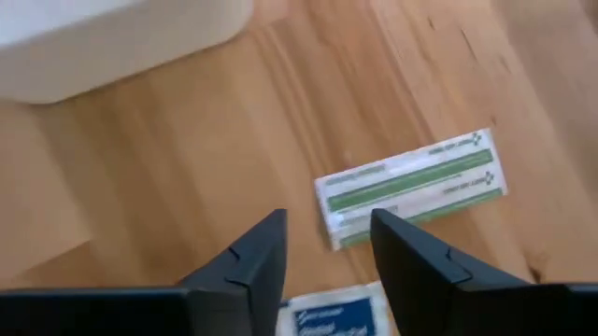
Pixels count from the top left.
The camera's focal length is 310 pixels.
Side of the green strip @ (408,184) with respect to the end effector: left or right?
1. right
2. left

1. right

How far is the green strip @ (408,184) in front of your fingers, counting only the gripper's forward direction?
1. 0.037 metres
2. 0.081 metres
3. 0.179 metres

1. 0.037 metres

